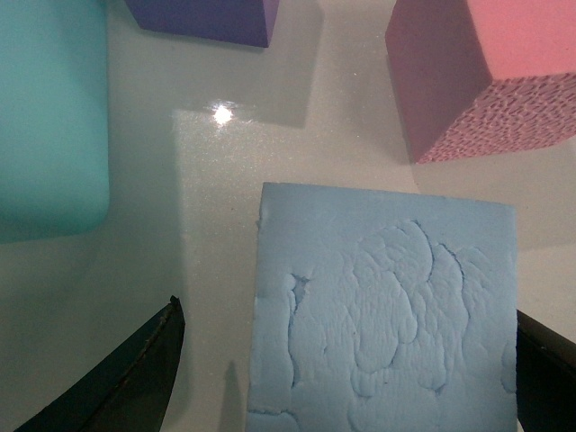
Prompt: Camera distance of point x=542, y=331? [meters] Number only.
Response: 0.081

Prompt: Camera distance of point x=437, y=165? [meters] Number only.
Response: 0.155

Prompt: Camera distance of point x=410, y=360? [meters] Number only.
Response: 0.076

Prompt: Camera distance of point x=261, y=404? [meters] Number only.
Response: 0.075

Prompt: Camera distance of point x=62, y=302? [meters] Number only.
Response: 0.143

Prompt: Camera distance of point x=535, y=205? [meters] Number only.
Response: 0.151

